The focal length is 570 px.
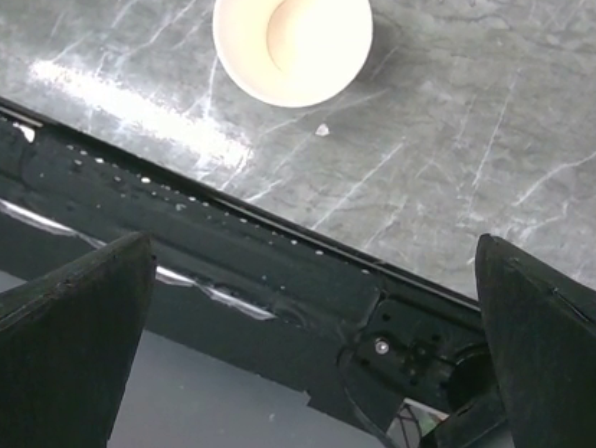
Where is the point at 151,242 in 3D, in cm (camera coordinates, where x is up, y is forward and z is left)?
(-1.4, 44.6, 11.2)

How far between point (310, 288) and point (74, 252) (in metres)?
0.186

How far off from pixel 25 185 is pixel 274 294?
0.692 feet

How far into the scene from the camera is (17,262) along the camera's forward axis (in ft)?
1.516

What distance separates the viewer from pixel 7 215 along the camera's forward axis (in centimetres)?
45.3

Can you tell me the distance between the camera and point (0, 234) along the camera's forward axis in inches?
18.01

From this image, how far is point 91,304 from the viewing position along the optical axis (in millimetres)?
118

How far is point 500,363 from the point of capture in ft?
0.420

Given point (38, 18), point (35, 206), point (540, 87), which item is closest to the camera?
point (540, 87)

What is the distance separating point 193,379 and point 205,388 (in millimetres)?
12

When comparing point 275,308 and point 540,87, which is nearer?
point 540,87

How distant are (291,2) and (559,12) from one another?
185 millimetres

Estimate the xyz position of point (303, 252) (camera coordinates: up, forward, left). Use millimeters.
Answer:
(-21, 432, -4)

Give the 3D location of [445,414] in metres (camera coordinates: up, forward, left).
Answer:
(-0.146, 0.441, -0.114)

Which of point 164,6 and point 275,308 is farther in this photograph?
point 275,308

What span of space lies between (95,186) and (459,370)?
0.307 metres

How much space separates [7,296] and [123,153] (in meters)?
0.345

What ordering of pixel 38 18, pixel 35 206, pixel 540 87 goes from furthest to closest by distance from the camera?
pixel 35 206
pixel 38 18
pixel 540 87

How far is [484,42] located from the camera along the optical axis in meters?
0.377

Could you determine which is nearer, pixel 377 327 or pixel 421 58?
pixel 421 58

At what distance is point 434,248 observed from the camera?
420 millimetres

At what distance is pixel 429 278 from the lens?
1.396 feet

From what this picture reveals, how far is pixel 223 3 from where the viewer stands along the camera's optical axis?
31.1 cm
